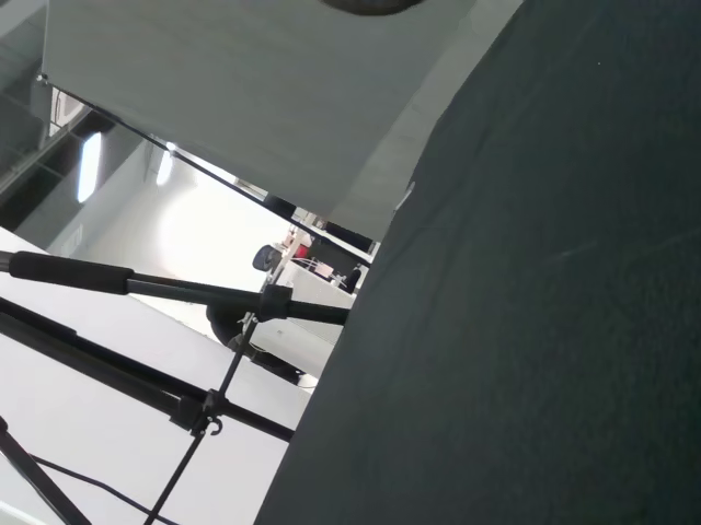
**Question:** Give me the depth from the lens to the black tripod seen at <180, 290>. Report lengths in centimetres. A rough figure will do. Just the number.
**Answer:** 76

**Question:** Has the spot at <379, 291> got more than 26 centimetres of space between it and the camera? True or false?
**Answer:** True

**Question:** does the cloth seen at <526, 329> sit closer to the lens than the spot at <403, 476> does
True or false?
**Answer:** True

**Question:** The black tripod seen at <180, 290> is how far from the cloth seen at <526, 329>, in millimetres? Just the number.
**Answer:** 569

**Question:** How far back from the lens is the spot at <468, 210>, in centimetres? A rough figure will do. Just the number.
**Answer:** 44

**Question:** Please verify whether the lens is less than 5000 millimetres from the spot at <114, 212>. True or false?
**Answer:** False

